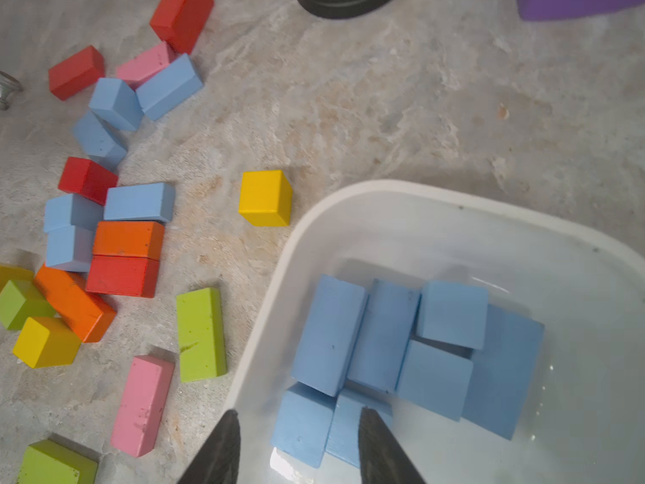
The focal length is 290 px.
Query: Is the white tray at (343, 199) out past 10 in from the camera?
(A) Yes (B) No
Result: (B)
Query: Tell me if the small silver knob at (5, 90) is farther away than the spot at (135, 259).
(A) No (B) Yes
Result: (B)
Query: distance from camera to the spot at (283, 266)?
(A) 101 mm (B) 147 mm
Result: (B)
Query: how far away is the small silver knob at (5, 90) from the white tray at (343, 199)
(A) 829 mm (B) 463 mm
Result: (B)
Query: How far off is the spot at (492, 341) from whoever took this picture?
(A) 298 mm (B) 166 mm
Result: (B)
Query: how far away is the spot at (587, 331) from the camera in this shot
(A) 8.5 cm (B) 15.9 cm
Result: (B)
